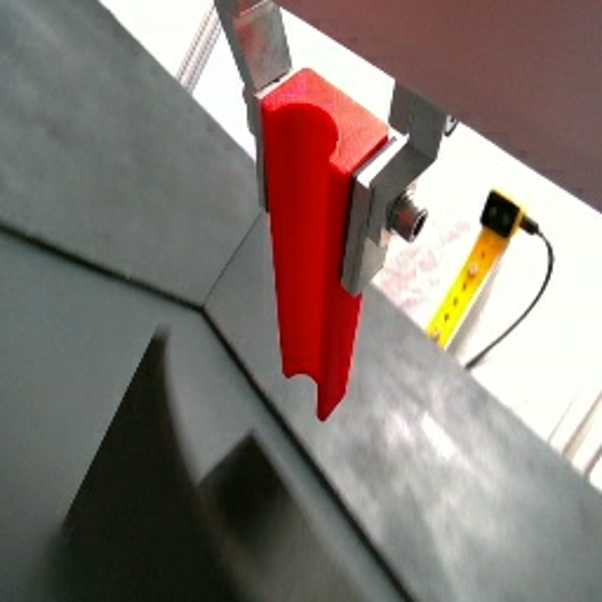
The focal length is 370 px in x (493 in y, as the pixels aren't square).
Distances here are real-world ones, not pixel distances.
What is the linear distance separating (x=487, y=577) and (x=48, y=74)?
48.9cm

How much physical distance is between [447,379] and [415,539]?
0.149 metres

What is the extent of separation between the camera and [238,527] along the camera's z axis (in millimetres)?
206

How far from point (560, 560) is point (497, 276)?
291 millimetres

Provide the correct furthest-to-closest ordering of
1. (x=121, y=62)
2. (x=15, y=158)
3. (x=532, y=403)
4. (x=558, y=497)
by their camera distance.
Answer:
(x=532, y=403) → (x=121, y=62) → (x=558, y=497) → (x=15, y=158)

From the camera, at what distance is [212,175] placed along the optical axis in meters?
0.491

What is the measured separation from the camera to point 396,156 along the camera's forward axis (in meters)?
0.105

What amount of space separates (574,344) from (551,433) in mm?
89

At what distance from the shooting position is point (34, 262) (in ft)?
0.936

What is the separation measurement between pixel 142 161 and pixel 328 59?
487 mm

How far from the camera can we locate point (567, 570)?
0.993 ft

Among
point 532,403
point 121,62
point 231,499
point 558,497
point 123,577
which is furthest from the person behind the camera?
point 532,403

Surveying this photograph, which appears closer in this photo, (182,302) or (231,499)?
(231,499)

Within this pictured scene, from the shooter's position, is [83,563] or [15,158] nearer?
[83,563]

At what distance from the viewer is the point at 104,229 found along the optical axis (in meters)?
0.349

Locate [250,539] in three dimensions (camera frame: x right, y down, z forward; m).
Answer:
(-0.024, 0.098, 0.203)

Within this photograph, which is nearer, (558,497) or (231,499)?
(231,499)

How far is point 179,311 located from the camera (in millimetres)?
417

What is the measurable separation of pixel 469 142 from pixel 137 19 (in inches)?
31.83

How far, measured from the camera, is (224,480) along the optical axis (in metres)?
0.221

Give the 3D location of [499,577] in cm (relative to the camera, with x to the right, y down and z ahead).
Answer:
(16.7, 16.7, 29.7)

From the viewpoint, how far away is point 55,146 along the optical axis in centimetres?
31.7

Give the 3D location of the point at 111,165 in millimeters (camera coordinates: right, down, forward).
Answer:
(-181, -103, 363)
